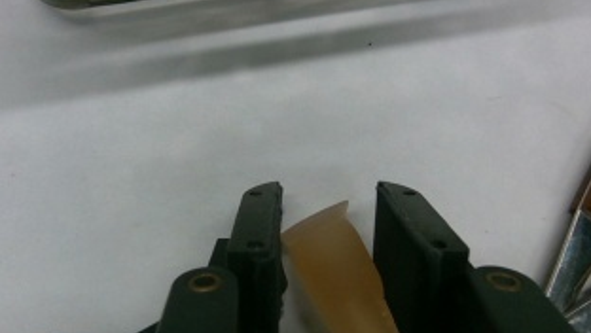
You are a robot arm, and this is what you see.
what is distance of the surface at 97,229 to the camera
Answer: about 10.5 centimetres
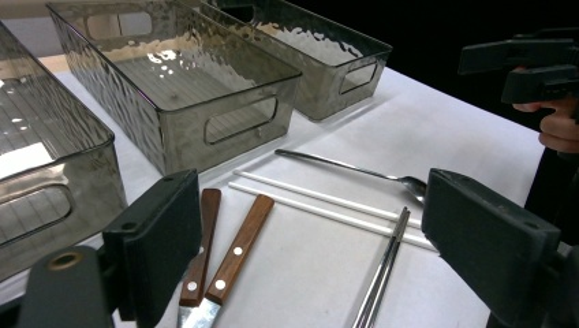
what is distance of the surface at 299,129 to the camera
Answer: about 36.4 centimetres
